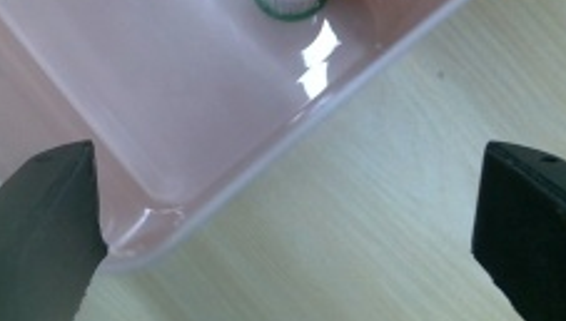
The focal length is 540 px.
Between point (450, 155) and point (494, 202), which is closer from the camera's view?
point (494, 202)

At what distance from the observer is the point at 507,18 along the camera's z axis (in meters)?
0.277

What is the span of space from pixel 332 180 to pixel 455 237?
0.066 metres

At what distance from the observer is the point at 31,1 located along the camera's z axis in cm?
25.8

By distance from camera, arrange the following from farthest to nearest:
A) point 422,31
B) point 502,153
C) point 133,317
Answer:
point 133,317 → point 422,31 → point 502,153

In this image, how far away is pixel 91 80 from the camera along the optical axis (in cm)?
26.0

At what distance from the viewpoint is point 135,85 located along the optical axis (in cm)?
26.2

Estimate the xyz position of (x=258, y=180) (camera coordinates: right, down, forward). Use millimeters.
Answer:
(-13, 10, 268)

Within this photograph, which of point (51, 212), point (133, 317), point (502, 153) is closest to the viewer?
point (51, 212)

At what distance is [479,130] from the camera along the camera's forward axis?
0.276 m

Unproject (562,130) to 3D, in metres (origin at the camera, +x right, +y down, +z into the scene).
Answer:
(0.137, -0.015, 0.279)

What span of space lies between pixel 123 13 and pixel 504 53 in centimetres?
19.1

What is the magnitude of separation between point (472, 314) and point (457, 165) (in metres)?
0.073

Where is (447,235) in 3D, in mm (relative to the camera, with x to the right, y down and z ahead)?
(80, 36, 274)

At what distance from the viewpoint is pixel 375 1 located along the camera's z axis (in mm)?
267

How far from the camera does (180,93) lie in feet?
0.865

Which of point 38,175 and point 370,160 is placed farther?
point 370,160

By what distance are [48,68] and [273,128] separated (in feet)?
0.378

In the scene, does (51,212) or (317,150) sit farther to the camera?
(317,150)

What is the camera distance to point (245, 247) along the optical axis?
26.8cm

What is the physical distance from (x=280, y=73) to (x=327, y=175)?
0.182 ft

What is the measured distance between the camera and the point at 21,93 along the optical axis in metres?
0.210

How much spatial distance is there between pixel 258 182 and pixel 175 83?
0.064 m
